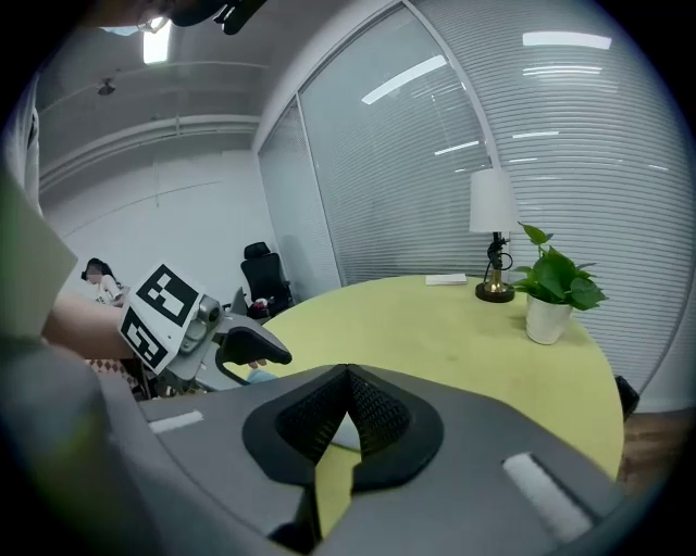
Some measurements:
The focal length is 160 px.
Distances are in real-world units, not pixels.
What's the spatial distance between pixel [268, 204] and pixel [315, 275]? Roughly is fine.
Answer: ~124 centimetres
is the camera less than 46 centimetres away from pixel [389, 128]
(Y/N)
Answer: N
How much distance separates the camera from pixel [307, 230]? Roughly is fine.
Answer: ~146 centimetres
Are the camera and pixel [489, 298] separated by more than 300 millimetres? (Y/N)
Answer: Y
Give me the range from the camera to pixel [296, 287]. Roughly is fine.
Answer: ~207 centimetres
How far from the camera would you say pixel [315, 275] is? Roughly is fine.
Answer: ~161 centimetres
